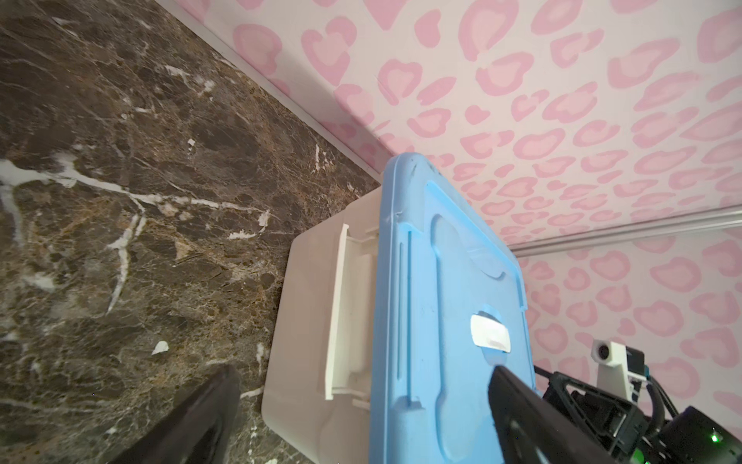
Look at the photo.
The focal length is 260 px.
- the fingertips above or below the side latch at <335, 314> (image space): below
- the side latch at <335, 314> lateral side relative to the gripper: left
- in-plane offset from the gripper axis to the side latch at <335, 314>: left 1cm, down 2cm
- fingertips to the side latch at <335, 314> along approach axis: 5cm
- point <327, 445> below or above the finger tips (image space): below
